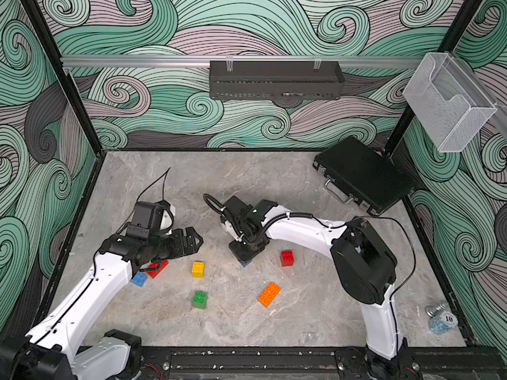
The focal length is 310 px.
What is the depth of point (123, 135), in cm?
123.9
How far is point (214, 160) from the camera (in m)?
1.210
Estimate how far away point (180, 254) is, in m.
0.723
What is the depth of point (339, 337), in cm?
79.7
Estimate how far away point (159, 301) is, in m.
0.858
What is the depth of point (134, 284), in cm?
88.3
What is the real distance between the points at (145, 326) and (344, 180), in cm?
77.8
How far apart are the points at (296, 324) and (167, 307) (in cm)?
35.3
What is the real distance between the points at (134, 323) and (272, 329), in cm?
37.0
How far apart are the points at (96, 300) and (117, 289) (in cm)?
5.9
